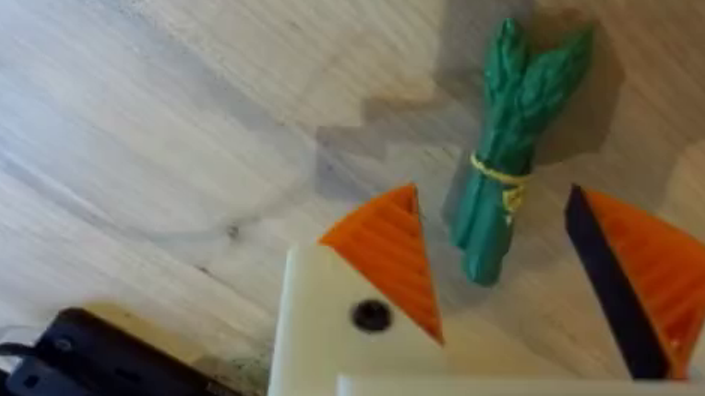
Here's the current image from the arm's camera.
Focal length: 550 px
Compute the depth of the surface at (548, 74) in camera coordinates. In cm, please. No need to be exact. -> Around 18 cm.
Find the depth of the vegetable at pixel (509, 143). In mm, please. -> Around 193 mm.
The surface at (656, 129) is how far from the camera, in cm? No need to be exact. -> Around 21 cm.
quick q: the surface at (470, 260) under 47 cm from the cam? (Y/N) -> Y.
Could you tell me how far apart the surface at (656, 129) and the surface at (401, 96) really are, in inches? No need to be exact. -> Around 4 in.
